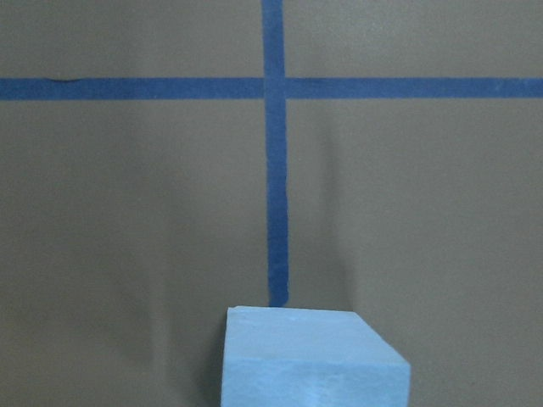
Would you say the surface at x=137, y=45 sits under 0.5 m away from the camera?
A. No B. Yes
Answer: B
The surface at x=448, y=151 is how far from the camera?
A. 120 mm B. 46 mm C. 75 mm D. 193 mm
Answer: D
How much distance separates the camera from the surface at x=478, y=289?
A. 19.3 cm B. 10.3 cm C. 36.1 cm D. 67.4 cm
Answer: A
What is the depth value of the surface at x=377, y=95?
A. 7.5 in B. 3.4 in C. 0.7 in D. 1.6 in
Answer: A
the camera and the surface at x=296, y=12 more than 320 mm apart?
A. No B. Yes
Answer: A
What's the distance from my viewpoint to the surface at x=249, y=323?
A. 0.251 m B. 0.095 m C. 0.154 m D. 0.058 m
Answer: C
